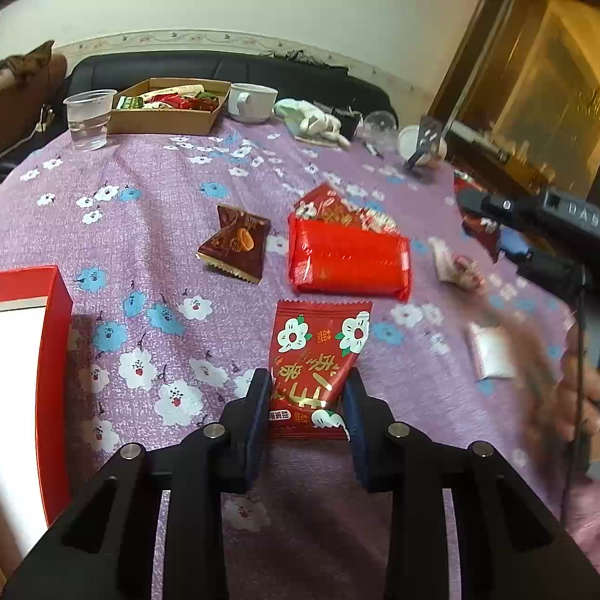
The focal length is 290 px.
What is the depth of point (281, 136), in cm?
39.4
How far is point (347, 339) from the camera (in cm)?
11.6
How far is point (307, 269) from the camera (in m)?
0.190
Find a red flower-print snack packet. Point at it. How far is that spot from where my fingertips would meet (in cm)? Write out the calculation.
Where the fingertips would meet: pixel (304, 377), depth ≈ 13.1 cm
Red flower-print snack packet: pixel (315, 365), depth ≈ 11.3 cm
Forward = object depth - fingertip depth = 11.3 - 13.1 = -1.8 cm
Right of the fingertips ≈ 0.4 cm
Down from the fingertips ≈ -1.0 cm
Straight-line distance = sqrt(forward^2 + right^2 + down^2) = sqrt((-1.8)^2 + 0.4^2 + (-1.0)^2) = 2.1 cm
